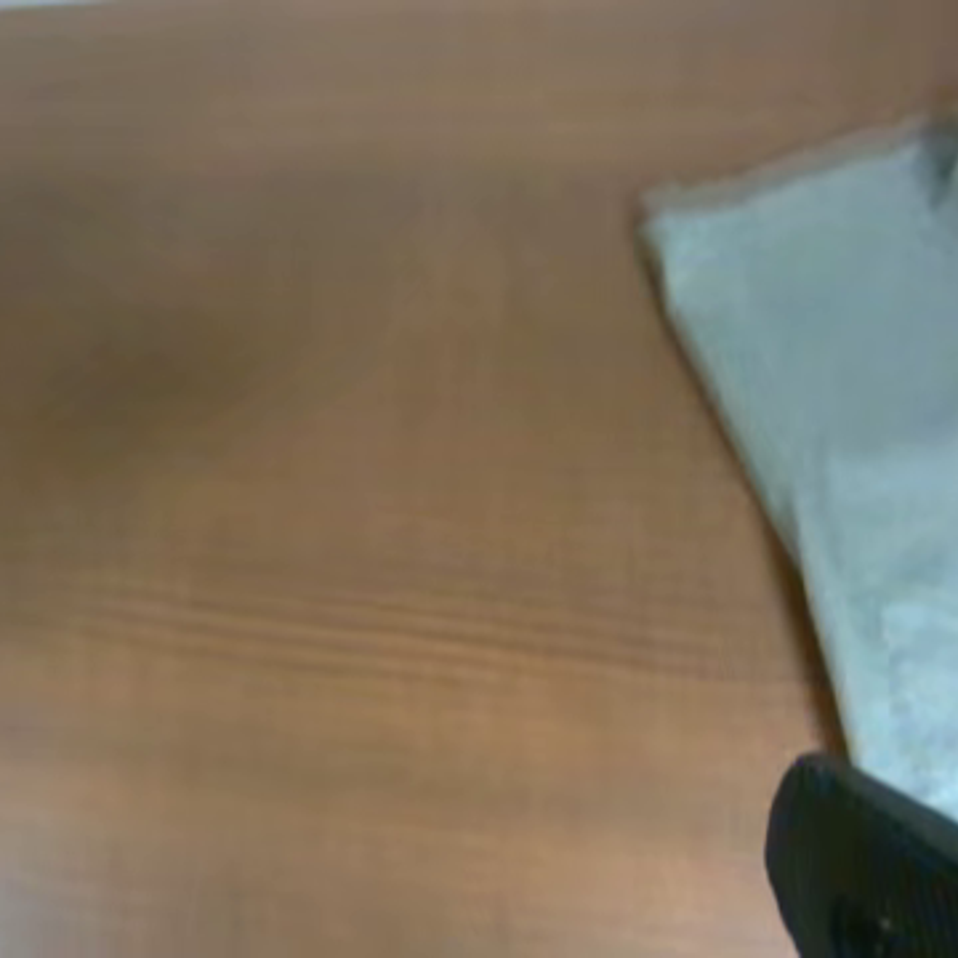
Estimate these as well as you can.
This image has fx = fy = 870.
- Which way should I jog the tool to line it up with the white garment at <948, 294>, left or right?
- right
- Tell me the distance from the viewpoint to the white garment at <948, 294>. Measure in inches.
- about 15.3 inches
